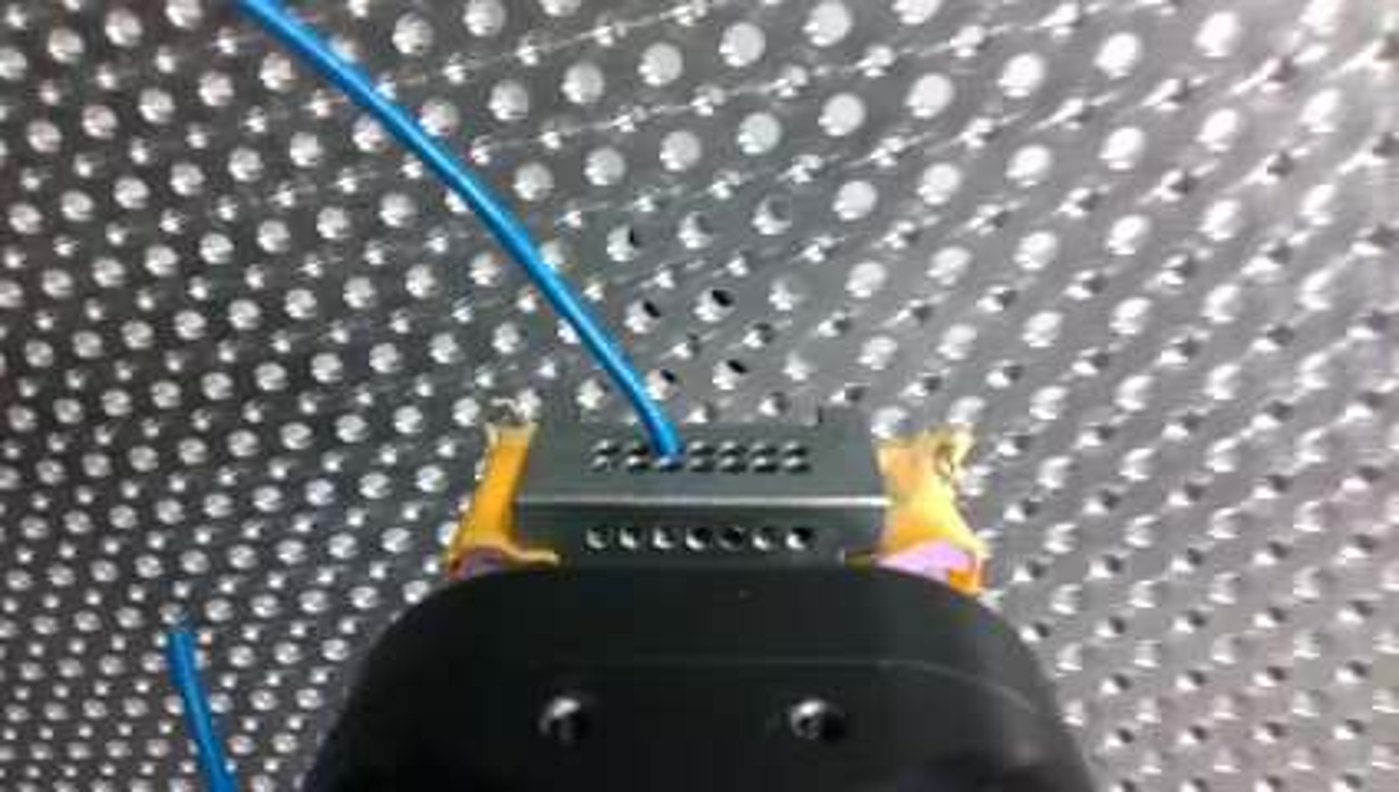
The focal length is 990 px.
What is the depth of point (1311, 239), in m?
0.223
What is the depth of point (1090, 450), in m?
0.252
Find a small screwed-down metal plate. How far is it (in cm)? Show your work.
Location: (770, 496)
Edges: (519, 486), (882, 486)
Span in the image = 882 - 519 = 363 px
Physical span ≈ 4.0 cm
Depth = focal length × physical span / span in the image = 990 × 4.0 / 363 = 10.9 cm
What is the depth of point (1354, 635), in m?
0.257
